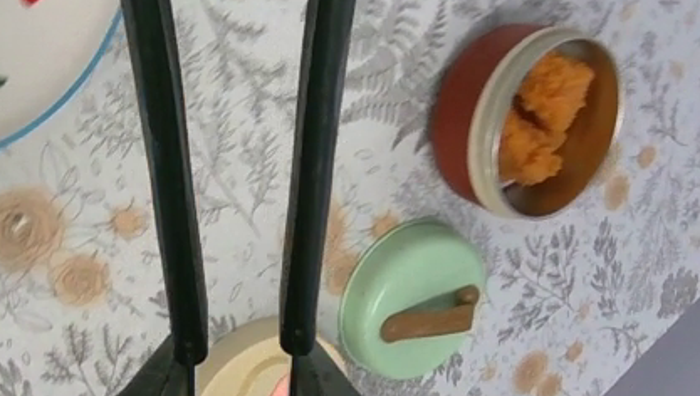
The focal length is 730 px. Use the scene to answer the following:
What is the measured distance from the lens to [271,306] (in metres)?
0.433

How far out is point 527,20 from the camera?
1.602 ft

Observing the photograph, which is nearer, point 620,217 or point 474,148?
point 474,148

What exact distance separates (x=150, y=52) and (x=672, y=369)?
775 mm

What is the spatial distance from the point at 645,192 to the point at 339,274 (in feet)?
1.010

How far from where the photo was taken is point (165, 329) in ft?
1.283

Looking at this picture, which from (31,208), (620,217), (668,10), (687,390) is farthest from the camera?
(687,390)

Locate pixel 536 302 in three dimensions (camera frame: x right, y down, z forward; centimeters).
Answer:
(14.4, 8.4, 59.4)

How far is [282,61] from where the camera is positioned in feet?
1.269

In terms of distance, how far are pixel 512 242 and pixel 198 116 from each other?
27.8 centimetres

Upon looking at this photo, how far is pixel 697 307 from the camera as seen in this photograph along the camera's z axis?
0.785 m

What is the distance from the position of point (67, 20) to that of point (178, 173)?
0.221 meters

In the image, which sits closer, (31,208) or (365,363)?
(31,208)

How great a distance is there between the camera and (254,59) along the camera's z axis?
37.6cm

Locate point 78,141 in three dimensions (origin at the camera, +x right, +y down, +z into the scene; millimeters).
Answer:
(-128, -27, 331)

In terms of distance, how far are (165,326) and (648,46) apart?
40.9 cm

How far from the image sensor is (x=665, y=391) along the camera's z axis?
29.72 inches

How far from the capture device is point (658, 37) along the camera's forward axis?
22.82 inches

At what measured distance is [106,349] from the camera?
0.372 metres

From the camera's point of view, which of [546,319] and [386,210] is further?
[546,319]

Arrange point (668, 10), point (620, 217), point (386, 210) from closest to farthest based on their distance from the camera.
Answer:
point (386, 210) → point (668, 10) → point (620, 217)

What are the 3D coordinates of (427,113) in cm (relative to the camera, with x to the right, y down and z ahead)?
(4.5, -5.1, 46.0)
